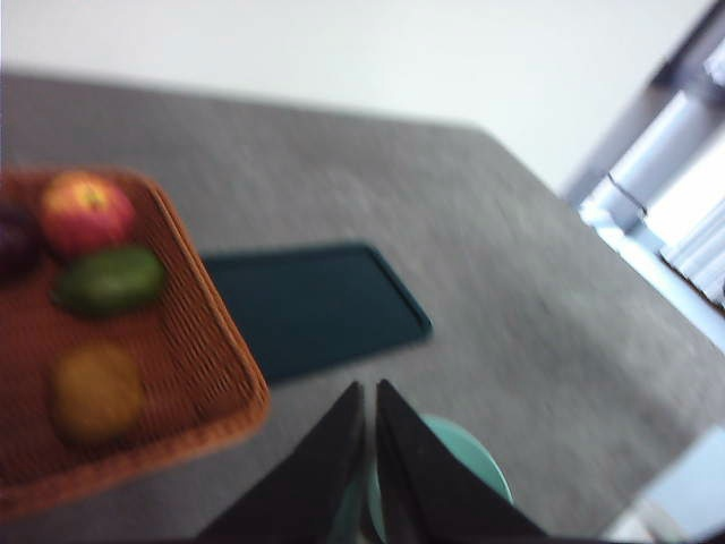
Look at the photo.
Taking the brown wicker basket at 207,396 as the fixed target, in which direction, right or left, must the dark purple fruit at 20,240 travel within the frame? right
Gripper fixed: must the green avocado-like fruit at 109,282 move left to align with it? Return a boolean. false
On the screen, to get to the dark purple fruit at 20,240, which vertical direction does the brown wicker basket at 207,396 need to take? up
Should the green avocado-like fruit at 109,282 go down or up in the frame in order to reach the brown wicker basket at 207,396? down
